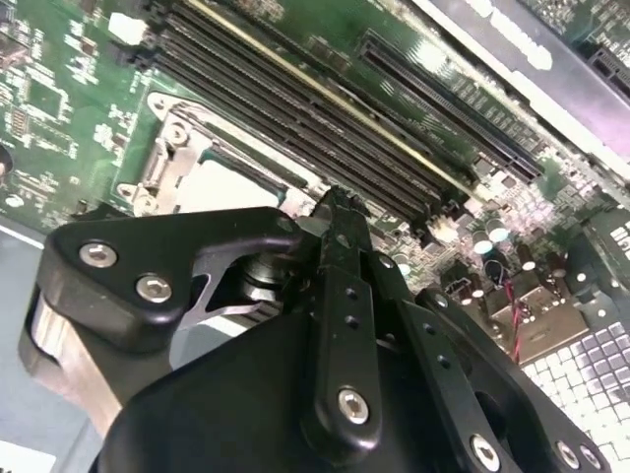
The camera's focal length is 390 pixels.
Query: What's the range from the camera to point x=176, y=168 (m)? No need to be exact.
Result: 0.18
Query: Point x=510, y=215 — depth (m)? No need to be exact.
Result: 0.18
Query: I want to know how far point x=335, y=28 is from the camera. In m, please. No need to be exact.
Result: 0.14
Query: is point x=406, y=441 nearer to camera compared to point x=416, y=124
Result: yes
